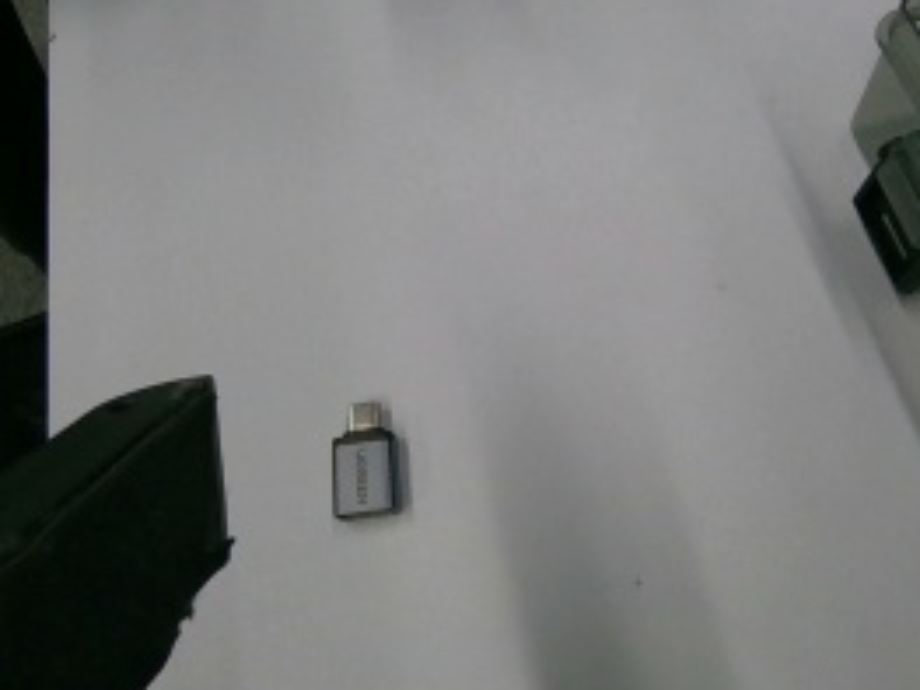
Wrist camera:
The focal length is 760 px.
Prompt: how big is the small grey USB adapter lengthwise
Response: approximately 2.6 centimeters

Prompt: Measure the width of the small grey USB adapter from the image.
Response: approximately 1.5 centimeters

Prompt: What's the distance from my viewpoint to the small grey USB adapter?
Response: approximately 17.3 centimeters

